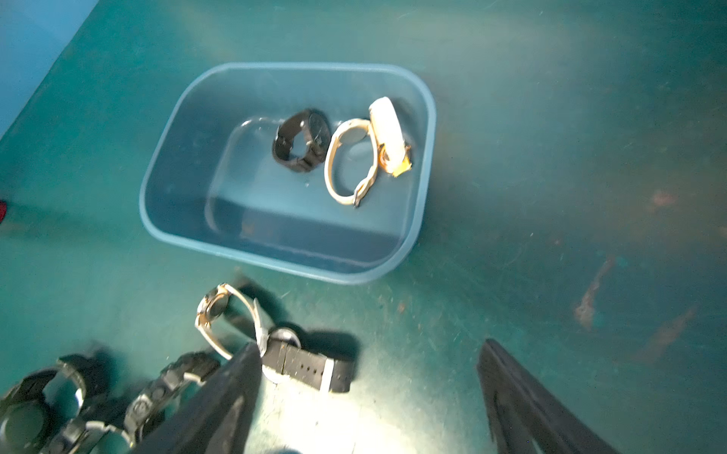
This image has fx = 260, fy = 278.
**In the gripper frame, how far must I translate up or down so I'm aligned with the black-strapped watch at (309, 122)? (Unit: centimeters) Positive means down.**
-5.7

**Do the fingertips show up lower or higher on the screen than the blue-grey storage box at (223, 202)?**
lower

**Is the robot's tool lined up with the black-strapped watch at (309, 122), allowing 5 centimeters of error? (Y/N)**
N

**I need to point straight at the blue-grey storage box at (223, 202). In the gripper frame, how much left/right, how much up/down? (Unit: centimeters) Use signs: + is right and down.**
[-15.3, 2.1]

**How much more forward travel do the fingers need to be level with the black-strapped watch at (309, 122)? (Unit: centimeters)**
19.2

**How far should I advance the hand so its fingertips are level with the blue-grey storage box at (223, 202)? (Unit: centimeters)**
19.3

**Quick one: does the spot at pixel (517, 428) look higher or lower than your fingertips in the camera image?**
lower

